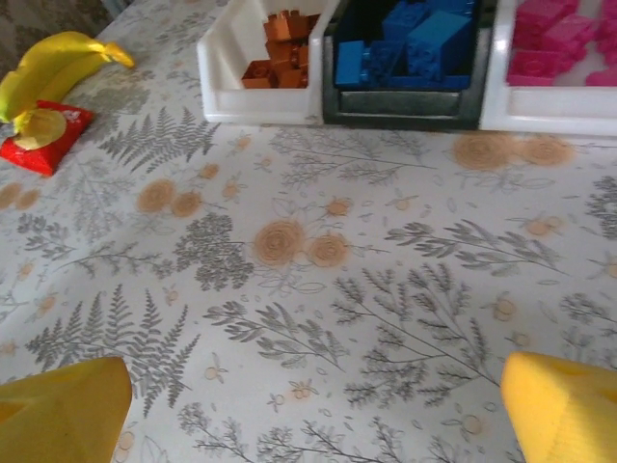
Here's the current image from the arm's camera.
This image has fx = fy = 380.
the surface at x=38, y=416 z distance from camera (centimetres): 6.5
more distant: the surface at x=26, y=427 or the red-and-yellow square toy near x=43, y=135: red-and-yellow square toy near x=43, y=135
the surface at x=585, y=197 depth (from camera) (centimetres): 24.5
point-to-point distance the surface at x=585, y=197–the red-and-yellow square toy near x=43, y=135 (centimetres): 53.2
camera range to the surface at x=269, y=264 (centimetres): 28.4
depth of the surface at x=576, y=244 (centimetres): 23.1
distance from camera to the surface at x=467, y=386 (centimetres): 20.6
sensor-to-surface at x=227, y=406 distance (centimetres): 23.5
